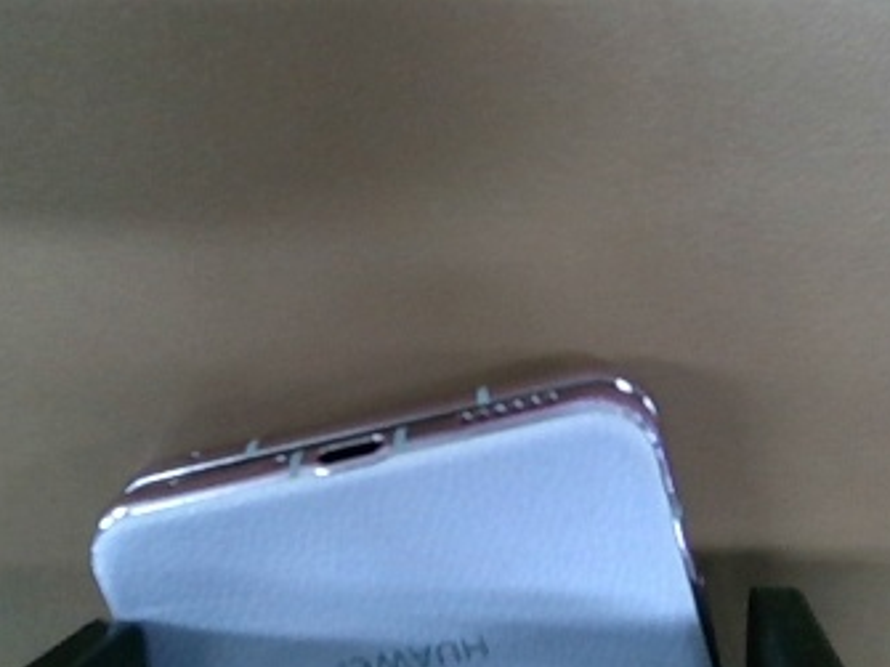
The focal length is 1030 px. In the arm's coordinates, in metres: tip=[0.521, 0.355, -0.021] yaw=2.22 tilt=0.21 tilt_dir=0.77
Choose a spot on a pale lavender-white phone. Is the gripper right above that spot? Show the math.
Pale lavender-white phone: pixel (429, 636)
Going straight down, the gripper lands at: (445, 610)
Gap right in the picture ≈ 0.000 m
Gap up in the picture ≈ 0.016 m (as if seen from straight overhead; perspective puts the point's pixel below the landing spot)
Picture right, in the arm's axes = (cos(yaw), sin(yaw)) = (cos(2.22), sin(2.22)) = (-0.605, 0.797)
Picture up, in the arm's axes = (-sin(yaw), cos(yaw)) = (-0.797, -0.605)
Move = gap right × picture right + gap up × picture up = 0.000 × (-0.605, 0.797) + 0.016 × (-0.797, -0.605) = (-0.013, -0.010) m
Target = tip + move = (0.521, 0.355) + (-0.013, -0.010) = (0.508, 0.345) m
Length of the move = √((-0.013)² + (-0.010)²) = 0.016 m
Lined up (within 0.02 m)? 0.016 < 0.02, so yes
